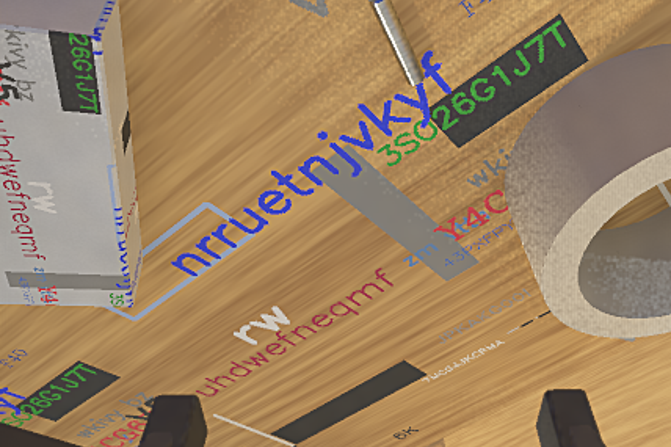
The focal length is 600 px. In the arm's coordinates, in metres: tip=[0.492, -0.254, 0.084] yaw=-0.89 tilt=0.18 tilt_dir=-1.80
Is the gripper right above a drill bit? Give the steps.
Drill bit: at (381, 5)
Spot straight below the gripper: (333, 80)
Offset right in the picture ≈ 0.015 m
Offset up in the picture ≈ 0.026 m
Picture right, in the arm's axes = (cos(yaw), sin(yaw)) = (cos(-0.89), sin(-0.89)) = (0.629, -0.777)
Picture up, in the arm's axes = (-sin(yaw), cos(yaw)) = (0.777, 0.629)
Move = offset right × picture right + offset up × picture up = 0.015 × (0.629, -0.777) + 0.026 × (0.777, 0.629) = (0.030, 0.005) m
Target = tip + move = (0.492, -0.254) + (0.030, 0.005) = (0.522, -0.249) m
Length of the move = √(0.030² + 0.005²) = 0.030 m
Lined up (within 0.02 m)? 0.030 ≥ 0.02, so no
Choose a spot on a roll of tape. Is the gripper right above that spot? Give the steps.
Roll of tape: at (643, 145)
Spot straight below the gripper: (333, 80)
Offset right in the picture ≈ 0.087 m
Offset up in the picture ≈ -0.001 m
Picture right, in the arm's axes = (cos(yaw), sin(yaw)) = (cos(-0.89), sin(-0.89)) = (0.629, -0.777)
Picture up, in the arm's axes = (-sin(yaw), cos(yaw)) = (0.777, 0.629)
Move = offset right × picture right + offset up × picture up = 0.087 × (0.629, -0.777) + (-0.001) × (0.777, 0.629) = (0.054, -0.068) m
Target = tip + move = (0.492, -0.254) + (0.054, -0.068) = (0.546, -0.322) m
Length of the move = √(0.054² + (-0.068)²) = 0.087 m
Lined up (within 0.02 m)? 0.087 ≥ 0.02, so no
